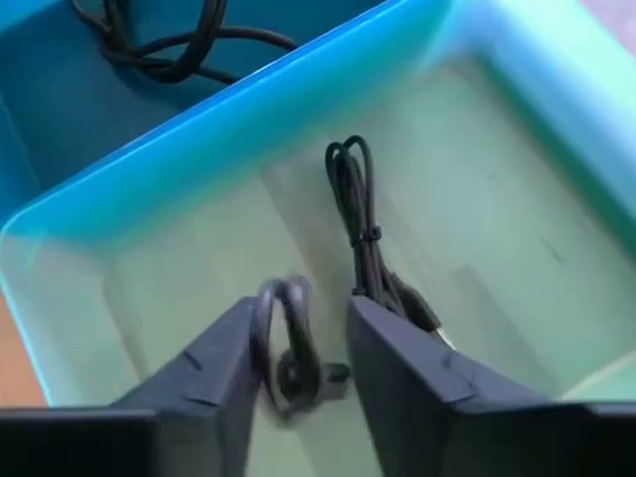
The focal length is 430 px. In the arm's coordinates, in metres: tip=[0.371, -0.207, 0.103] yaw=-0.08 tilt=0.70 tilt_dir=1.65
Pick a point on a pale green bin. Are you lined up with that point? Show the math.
Pale green bin: pixel (498, 265)
Where the gripper would land if lowered vertically: (319, 347)
Error right in the picture ≈ 0.091 m
Error up in the picture ≈ 0.038 m
Picture right, in the arm's axes = (cos(yaw), sin(yaw)) = (cos(-0.08), sin(-0.08)) = (0.997, -0.080)
Picture up, in the arm's axes = (-sin(yaw), cos(yaw)) = (0.080, 0.997)
Move = error right * picture right + error up * picture up = 0.091 * (0.997, -0.080) + 0.038 * (0.080, 0.997) = (0.094, 0.031) m
Goal = tip + move = (0.371, -0.207) + (0.094, 0.031) = (0.465, -0.176) m
Distance to move = sqrt(0.094^2 + 0.031^2) = 0.099 m
Lined up (within 0.02 m)? 0.099 >= 0.02, so no
